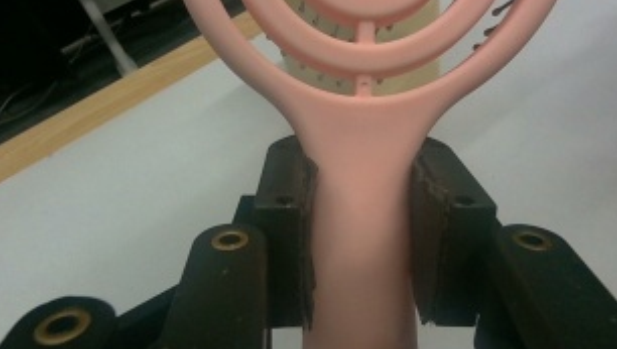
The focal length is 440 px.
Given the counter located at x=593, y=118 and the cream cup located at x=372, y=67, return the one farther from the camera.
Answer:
I think the counter.
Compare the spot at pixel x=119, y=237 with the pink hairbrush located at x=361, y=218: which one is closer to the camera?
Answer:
Closer: the pink hairbrush located at x=361, y=218
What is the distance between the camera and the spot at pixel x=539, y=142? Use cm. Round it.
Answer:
The camera is 25 centimeters from the spot at pixel x=539, y=142.
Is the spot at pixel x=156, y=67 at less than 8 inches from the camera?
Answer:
No.
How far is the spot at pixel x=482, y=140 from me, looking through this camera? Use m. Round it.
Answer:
About 0.26 meters.
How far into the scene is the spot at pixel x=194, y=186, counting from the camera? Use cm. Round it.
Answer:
About 29 centimeters.
